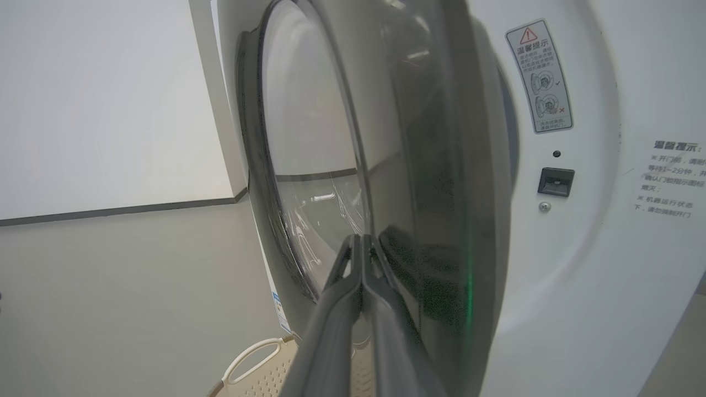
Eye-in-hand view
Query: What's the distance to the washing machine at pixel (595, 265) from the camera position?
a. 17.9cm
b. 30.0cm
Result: a
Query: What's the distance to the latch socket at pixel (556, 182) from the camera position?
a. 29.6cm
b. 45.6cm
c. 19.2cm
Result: c
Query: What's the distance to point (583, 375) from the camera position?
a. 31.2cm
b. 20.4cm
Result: b
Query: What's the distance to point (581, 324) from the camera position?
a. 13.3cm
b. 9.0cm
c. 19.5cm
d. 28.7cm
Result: c
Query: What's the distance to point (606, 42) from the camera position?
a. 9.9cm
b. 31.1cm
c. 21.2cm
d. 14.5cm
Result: d
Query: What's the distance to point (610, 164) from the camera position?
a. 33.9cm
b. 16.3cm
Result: b
